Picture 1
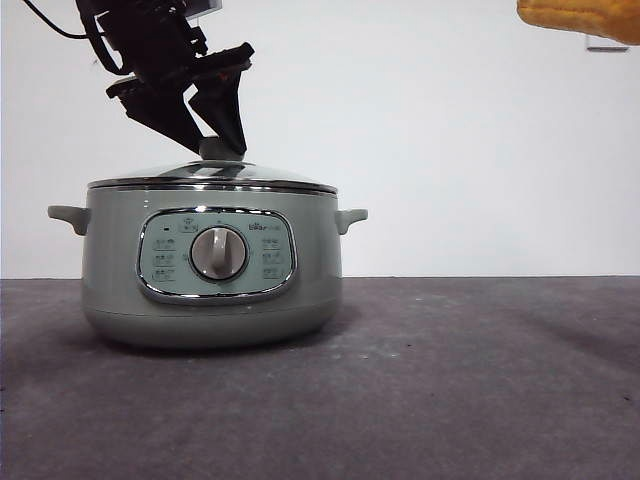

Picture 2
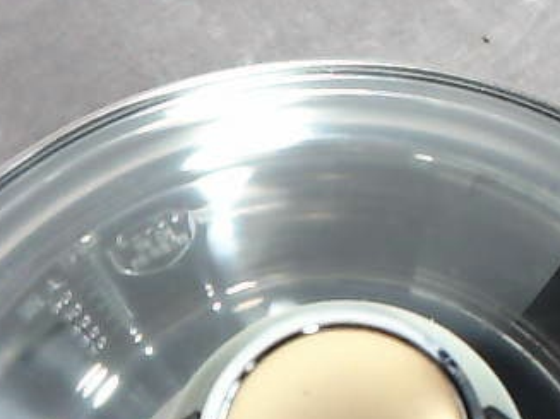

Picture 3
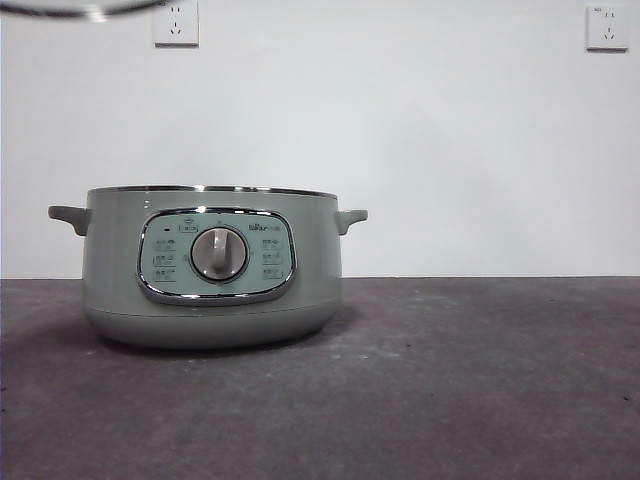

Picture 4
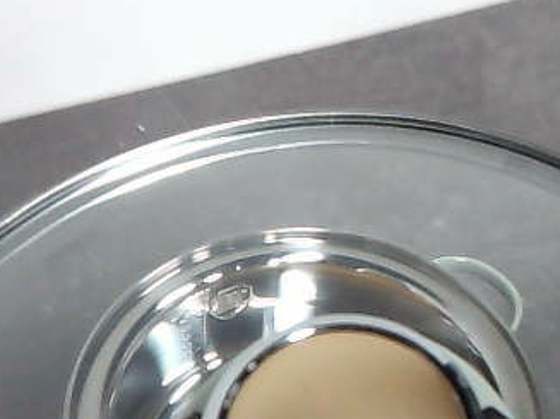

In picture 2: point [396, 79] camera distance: 22.3 cm
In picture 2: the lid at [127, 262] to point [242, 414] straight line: 11.6 cm
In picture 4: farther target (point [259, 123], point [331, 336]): point [259, 123]
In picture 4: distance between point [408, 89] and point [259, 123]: 59.9 cm
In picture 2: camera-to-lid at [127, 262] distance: 22.2 cm
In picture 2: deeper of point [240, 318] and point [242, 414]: point [240, 318]
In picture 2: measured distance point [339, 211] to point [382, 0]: 22.5 cm
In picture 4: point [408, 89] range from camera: 82.3 cm
